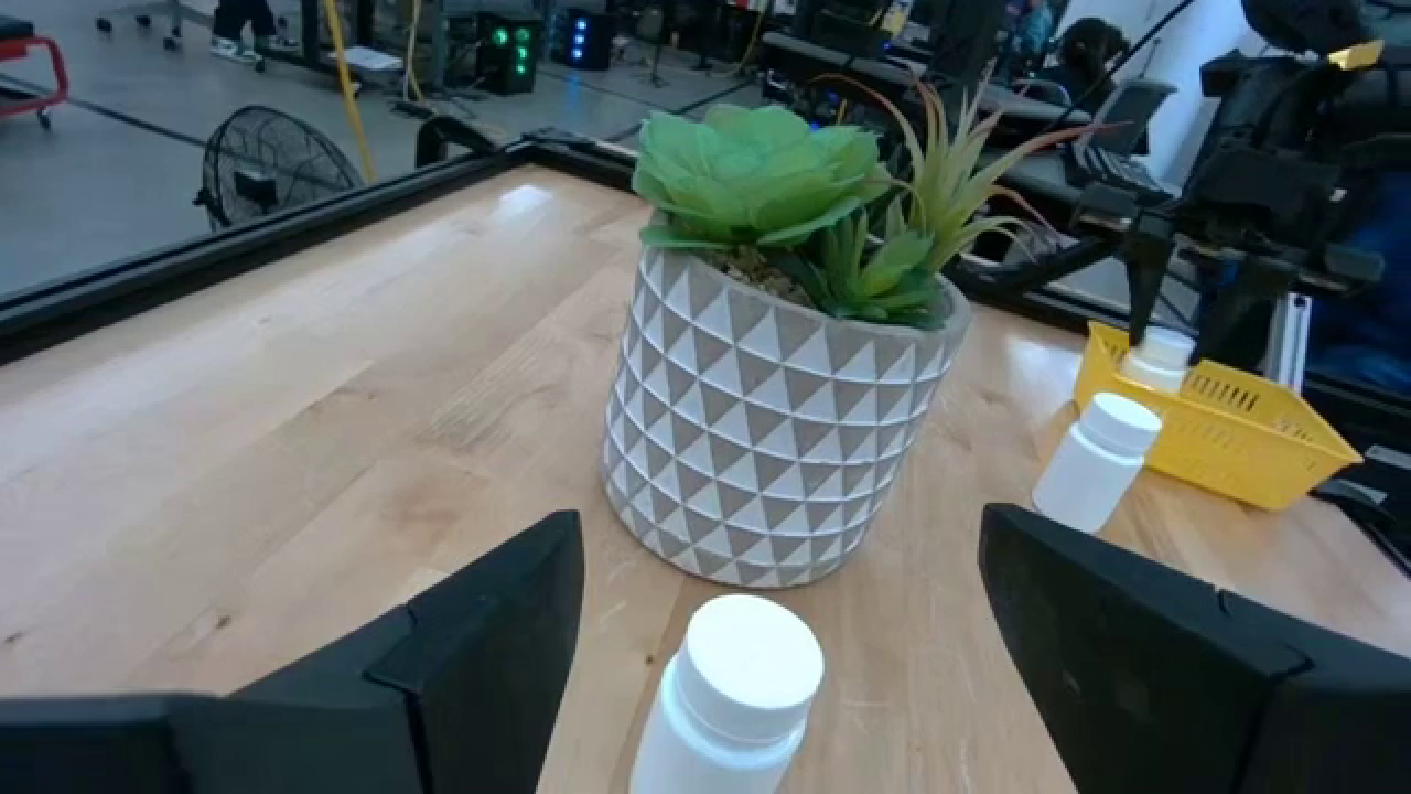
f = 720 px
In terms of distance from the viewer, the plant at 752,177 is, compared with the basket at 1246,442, closer.
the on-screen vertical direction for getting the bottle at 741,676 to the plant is up
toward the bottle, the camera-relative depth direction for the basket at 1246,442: closer
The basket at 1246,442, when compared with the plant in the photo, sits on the right.
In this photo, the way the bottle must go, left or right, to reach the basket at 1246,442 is right.
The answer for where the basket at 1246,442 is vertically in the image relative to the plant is down.
